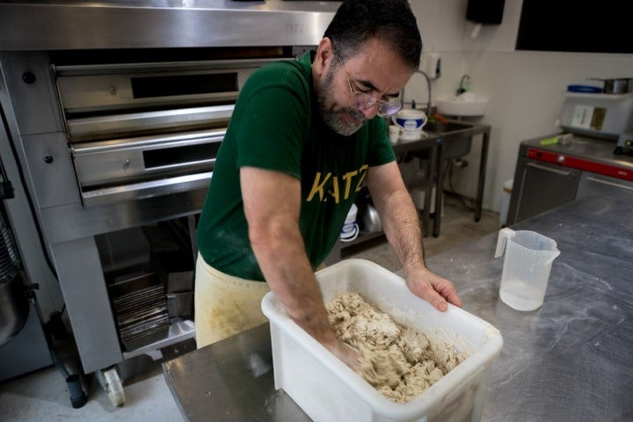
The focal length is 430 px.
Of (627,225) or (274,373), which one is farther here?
(627,225)

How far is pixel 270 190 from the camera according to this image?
31.1 inches

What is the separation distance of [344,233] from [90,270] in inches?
63.0

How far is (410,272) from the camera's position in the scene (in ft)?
3.23

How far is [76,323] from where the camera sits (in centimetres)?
167

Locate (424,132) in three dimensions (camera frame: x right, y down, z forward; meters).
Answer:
(0.81, -0.59, 3.21)

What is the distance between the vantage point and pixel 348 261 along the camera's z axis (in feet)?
3.17

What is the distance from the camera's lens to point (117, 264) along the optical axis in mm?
2215

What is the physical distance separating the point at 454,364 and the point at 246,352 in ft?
1.45

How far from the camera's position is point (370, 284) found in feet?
3.19

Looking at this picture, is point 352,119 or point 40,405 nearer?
point 352,119

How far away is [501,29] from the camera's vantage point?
348 cm

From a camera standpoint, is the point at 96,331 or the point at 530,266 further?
the point at 96,331

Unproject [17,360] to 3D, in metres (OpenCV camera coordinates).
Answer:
(-1.32, 0.66, 1.89)

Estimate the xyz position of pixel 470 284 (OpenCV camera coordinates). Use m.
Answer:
(0.43, 0.21, 1.21)

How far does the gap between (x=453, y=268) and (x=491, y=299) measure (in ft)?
0.53

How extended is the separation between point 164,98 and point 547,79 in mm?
2911

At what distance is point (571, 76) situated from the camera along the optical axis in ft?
10.3

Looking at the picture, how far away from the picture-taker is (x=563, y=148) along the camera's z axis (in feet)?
9.24

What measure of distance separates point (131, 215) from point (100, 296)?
34 centimetres

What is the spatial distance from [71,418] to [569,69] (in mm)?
3704

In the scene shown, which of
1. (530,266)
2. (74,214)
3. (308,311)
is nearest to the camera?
(308,311)

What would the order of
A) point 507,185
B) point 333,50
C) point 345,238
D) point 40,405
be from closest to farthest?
point 333,50 < point 40,405 < point 345,238 < point 507,185
